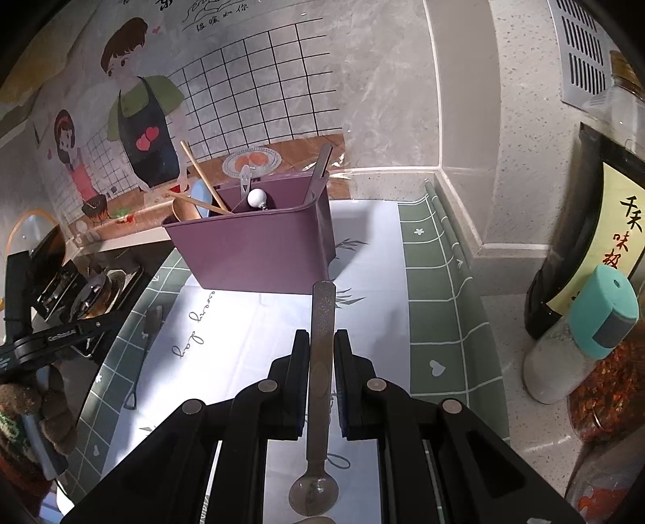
the spot at pixel (336, 345) minus the spot at pixel (417, 401) depth - 1.3 inches
the spot at pixel (450, 127) minus the spot at pixel (485, 239) depth - 2.3 inches
the spot at pixel (396, 138) minus the spot at pixel (162, 376) depth - 3.9 inches
camera-to-spot at pixel (431, 283) distance - 9.7 inches
the spot at pixel (431, 283) ↔ the spot at pixel (396, 138) distance - 8.8 inches
